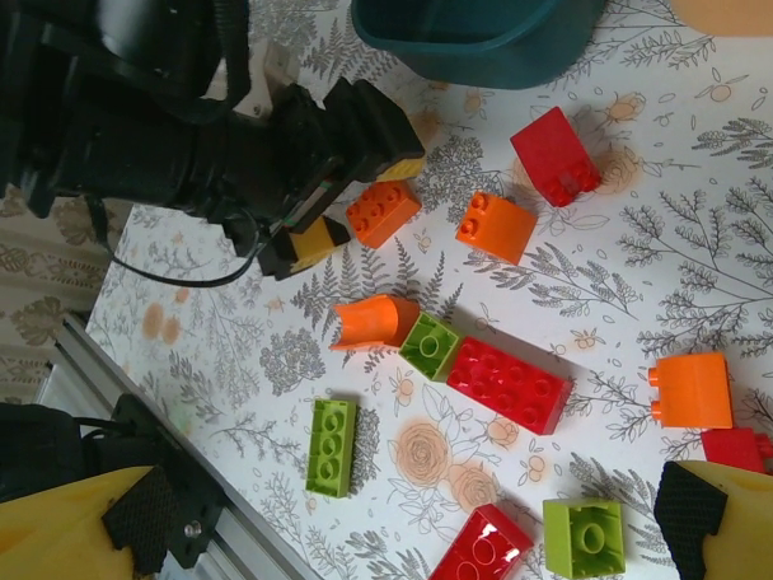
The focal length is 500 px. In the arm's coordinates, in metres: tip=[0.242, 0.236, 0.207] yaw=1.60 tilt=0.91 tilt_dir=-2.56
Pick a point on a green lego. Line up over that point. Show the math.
Green lego: at (582, 528)
Going straight down, the gripper lands at: (631, 459)
Error right in the image ≈ -0.020 m
Error up in the image ≈ -0.029 m
Image right, in the arm's axes = (cos(yaw), sin(yaw)) = (cos(1.60), sin(1.60)) = (-0.029, 1.000)
Image up, in the arm's axes = (-sin(yaw), cos(yaw)) = (-1.000, -0.029)
Move = error right · image right + error up · image up = -0.020 · (-0.029, 1.000) + (-0.029) · (-1.000, -0.029) = (0.030, -0.019) m
Target = tip + move = (0.242, 0.236) + (0.030, -0.019) = (0.272, 0.217) m
Length of the move = √(0.030² + (-0.019)²) = 0.036 m
Lined up before moving (within 0.02 m)? 0.036 ≥ 0.02, so no
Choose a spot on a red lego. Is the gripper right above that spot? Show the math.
Red lego: at (490, 546)
Going straight down, the gripper lands at: (631, 459)
Error right in the image ≈ -0.071 m
Error up in the image ≈ -0.042 m
Image right, in the arm's axes = (cos(yaw), sin(yaw)) = (cos(1.60), sin(1.60)) = (-0.029, 1.000)
Image up, in the arm's axes = (-sin(yaw), cos(yaw)) = (-1.000, -0.029)
Move = error right · image right + error up · image up = -0.071 · (-0.029, 1.000) + (-0.042) · (-1.000, -0.029) = (0.044, -0.070) m
Target = tip + move = (0.242, 0.236) + (0.044, -0.070) = (0.286, 0.166) m
Length of the move = √(0.044² + (-0.070)²) = 0.083 m
Lined up (within 0.02 m)? 0.083 ≥ 0.02, so no
